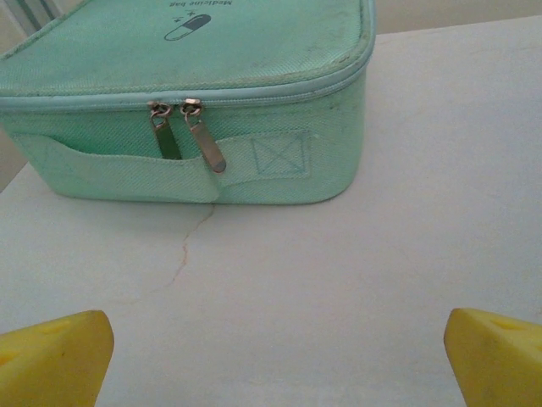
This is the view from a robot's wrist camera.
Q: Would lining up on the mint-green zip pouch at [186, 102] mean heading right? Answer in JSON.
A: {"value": false}
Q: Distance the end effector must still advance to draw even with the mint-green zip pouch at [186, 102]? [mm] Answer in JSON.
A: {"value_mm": 99}
